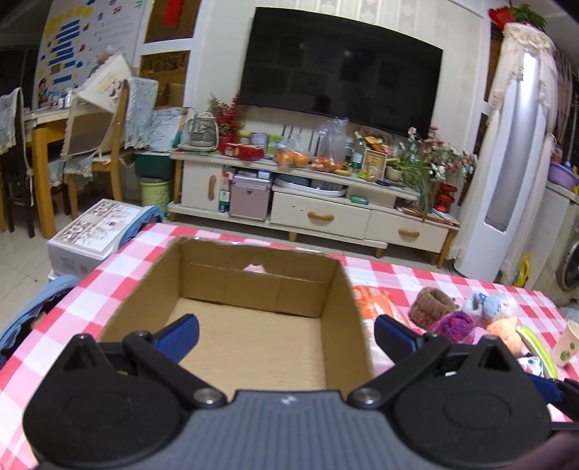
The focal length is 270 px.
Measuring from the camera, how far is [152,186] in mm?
1418

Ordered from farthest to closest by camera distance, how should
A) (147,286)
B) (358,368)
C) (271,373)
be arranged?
1. (271,373)
2. (147,286)
3. (358,368)

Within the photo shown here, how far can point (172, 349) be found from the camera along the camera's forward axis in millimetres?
104

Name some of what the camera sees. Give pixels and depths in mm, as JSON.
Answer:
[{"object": "brown cardboard box", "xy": [340, 289], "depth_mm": 296}]

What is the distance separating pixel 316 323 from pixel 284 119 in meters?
1.40

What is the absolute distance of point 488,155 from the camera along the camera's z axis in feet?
3.75

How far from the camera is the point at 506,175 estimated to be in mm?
1099

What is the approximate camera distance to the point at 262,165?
1301 millimetres

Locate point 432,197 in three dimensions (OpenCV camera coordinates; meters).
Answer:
(0.847, -0.325, 1.402)

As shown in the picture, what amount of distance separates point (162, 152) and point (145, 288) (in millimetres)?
1448

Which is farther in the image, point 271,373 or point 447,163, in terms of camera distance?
point 447,163

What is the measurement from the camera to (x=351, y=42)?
115.0 centimetres

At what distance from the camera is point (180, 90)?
1.40m

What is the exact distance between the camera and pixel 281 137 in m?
1.44

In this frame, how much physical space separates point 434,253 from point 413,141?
68.3 cm

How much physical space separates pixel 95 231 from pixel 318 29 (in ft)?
4.93

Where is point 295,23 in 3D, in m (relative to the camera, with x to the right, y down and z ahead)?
(0.041, -1.305, 1.119)

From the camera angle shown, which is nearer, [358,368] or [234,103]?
[358,368]
